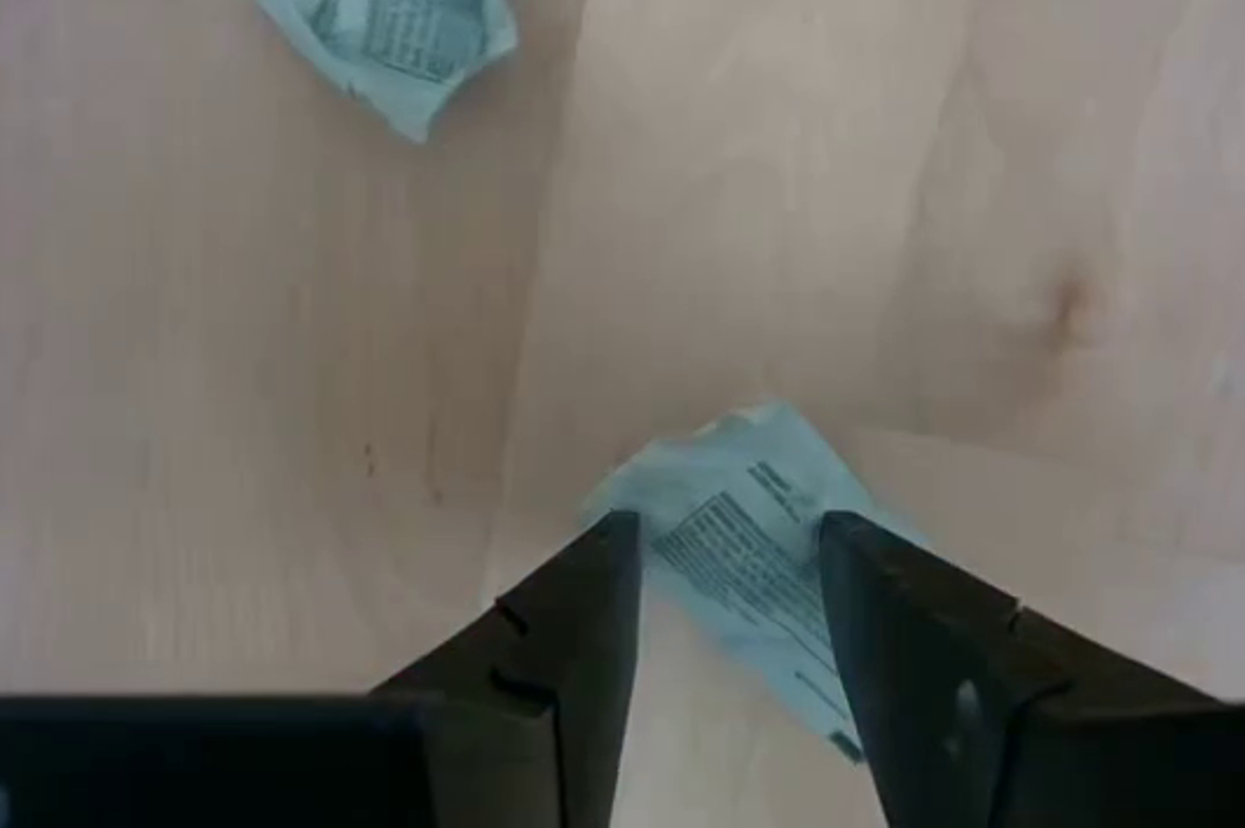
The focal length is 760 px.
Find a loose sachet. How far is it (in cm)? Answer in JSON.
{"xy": [757, 548], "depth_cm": 11.0}
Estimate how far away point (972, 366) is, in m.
0.106
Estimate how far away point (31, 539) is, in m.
0.105
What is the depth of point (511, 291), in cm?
9.9
